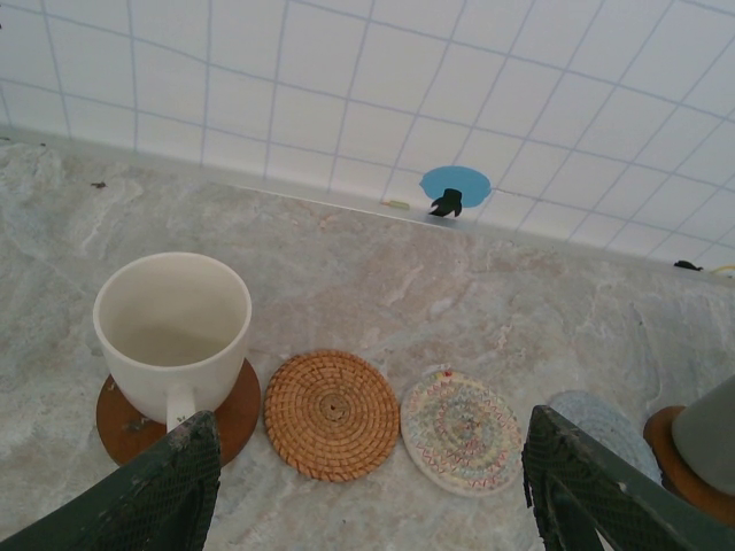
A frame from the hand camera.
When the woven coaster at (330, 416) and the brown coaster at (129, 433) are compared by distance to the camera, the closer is the brown coaster.
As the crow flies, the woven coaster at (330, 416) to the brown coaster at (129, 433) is 139 millimetres.
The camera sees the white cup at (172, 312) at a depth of 294 millimetres.
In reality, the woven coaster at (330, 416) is 105 millimetres wide.
